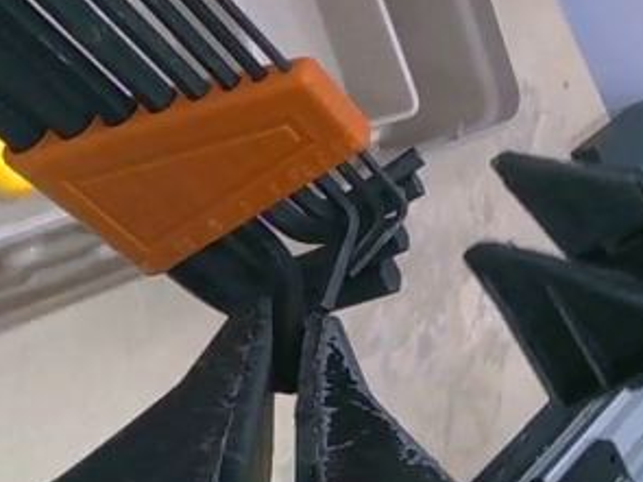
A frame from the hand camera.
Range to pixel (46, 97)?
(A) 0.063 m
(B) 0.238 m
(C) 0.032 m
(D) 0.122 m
(D) 0.122 m
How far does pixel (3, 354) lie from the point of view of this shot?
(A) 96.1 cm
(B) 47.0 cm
(B) 47.0 cm
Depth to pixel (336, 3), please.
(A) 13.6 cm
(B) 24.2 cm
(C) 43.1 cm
(C) 43.1 cm
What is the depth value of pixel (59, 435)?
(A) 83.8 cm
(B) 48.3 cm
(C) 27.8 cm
(B) 48.3 cm
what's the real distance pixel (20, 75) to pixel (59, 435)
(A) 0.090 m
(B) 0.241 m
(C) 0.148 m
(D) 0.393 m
(D) 0.393 m
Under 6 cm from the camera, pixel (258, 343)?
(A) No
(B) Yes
(A) No
